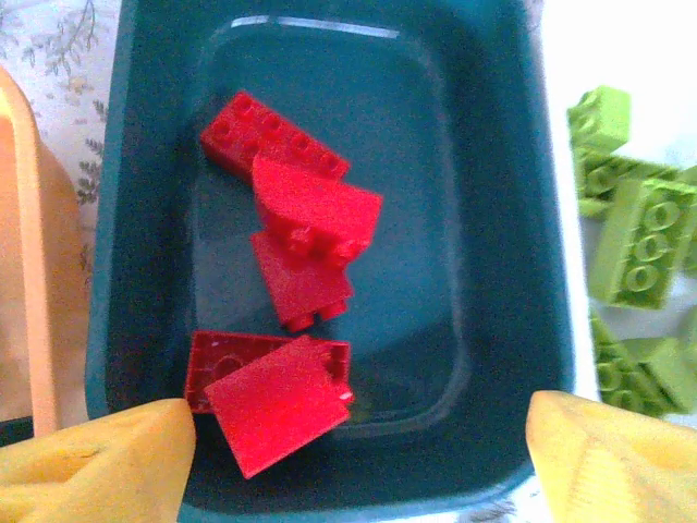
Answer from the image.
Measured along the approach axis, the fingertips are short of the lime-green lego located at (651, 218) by 13 centimetres.
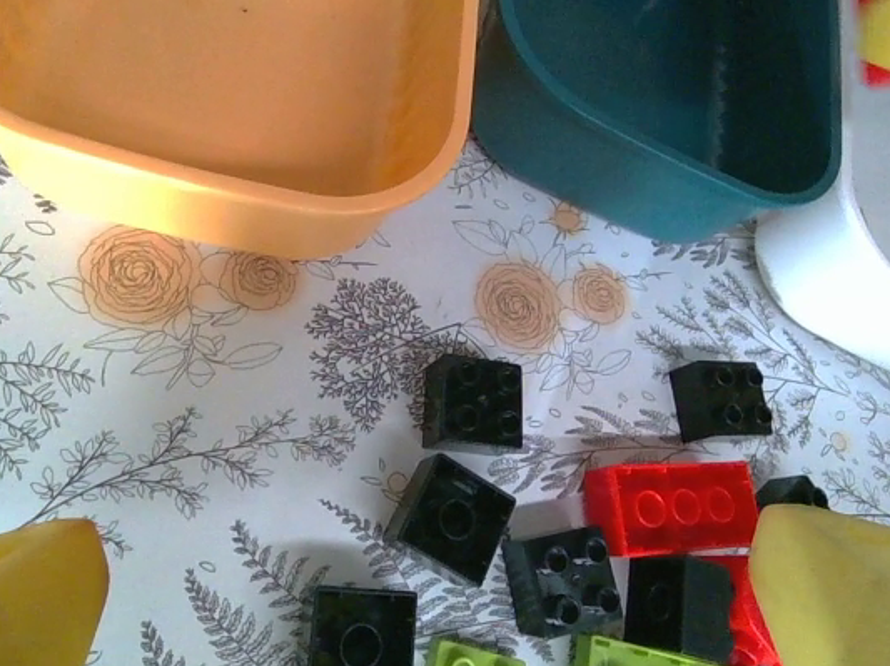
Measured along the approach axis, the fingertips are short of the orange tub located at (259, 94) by 21 centimetres.
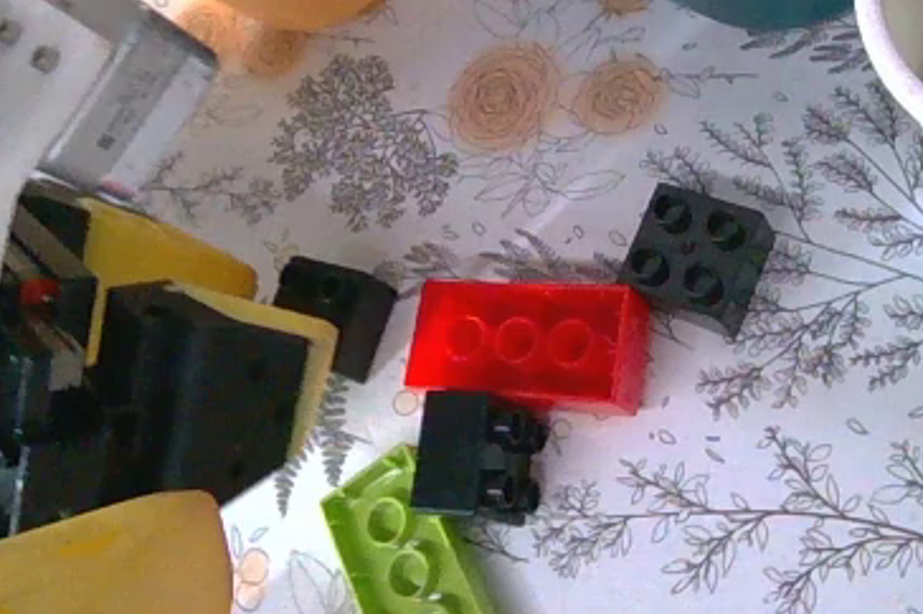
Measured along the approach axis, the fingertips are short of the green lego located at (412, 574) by 13 centimetres.
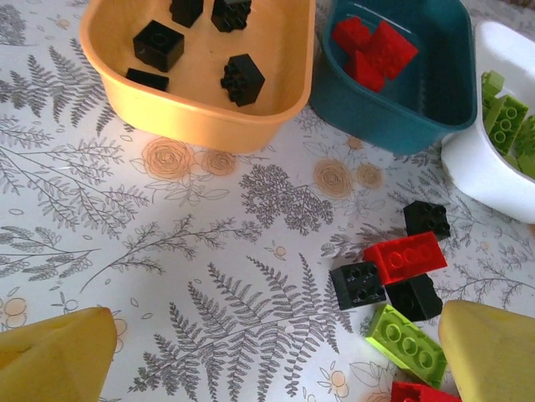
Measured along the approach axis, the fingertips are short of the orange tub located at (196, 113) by 15 centimetres.
